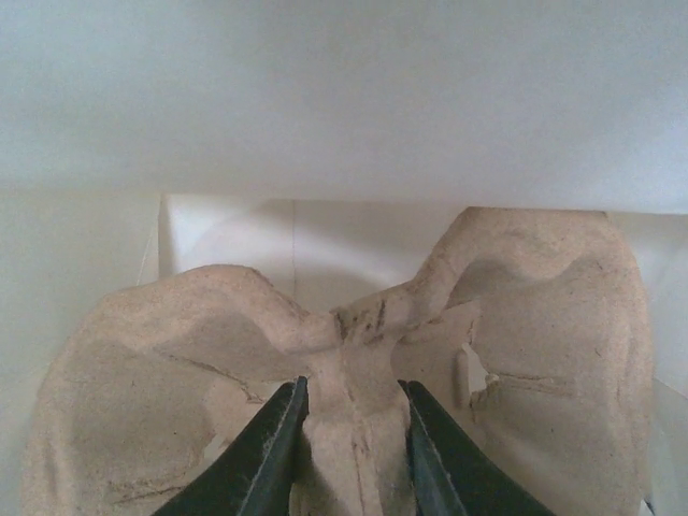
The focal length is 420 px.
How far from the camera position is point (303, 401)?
85 millimetres

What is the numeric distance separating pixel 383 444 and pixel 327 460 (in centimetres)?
1.0

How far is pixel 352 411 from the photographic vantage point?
74mm

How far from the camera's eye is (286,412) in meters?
0.080

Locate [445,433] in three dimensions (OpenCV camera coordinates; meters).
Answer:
(0.018, 0.029, 0.070)

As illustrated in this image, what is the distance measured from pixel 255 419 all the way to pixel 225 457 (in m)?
0.012

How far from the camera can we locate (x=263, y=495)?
0.204 feet

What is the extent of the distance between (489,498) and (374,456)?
23 mm

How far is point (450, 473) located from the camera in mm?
60

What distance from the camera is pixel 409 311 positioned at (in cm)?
8.3

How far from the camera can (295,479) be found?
84 mm

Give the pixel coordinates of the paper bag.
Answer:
(223, 299)

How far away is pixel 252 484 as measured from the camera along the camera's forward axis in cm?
5.9

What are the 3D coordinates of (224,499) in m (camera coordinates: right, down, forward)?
(-0.015, 0.031, 0.054)

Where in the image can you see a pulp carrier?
[538, 323]

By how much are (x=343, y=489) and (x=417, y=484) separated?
1.9cm
